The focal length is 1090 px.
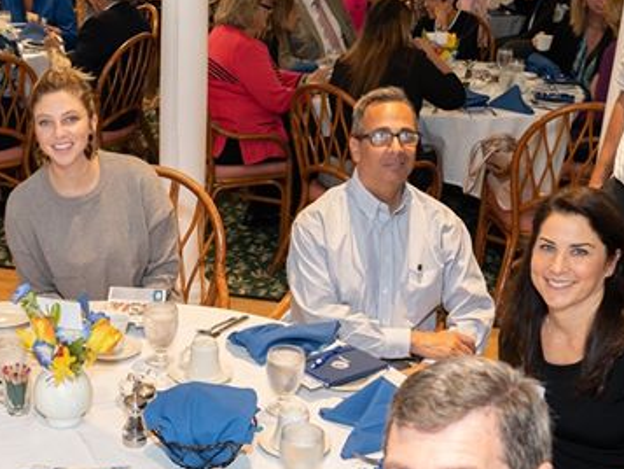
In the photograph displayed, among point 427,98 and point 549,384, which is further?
point 427,98

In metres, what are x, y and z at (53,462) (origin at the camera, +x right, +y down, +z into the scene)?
(-0.53, 0.46, 2.15)

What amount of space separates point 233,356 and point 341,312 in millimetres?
463

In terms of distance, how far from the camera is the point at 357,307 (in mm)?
3293

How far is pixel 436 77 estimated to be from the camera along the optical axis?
17.6ft

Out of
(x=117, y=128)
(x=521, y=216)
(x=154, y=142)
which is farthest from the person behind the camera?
(x=154, y=142)

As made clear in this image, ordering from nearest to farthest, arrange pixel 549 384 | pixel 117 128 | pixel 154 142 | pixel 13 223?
pixel 549 384, pixel 13 223, pixel 117 128, pixel 154 142

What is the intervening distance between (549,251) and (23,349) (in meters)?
1.21

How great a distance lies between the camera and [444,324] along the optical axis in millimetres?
3567

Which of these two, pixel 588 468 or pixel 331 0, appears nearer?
pixel 588 468

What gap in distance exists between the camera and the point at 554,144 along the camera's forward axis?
16.6 feet

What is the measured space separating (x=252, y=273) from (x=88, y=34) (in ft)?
5.31

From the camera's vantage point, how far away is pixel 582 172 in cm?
515

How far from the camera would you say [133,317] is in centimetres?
286

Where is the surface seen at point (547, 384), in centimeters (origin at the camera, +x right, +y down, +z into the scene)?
(54, 35, 259)

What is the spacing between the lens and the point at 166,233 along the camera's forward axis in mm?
3418

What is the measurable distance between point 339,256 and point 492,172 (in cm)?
219

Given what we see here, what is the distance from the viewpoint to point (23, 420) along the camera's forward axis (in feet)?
7.61

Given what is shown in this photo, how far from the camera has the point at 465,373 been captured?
4.55ft

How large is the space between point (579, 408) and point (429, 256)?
0.88 metres

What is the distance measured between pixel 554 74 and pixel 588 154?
120 centimetres

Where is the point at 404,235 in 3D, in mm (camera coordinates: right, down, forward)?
(269, 7, 3300)

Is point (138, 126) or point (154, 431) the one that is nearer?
point (154, 431)
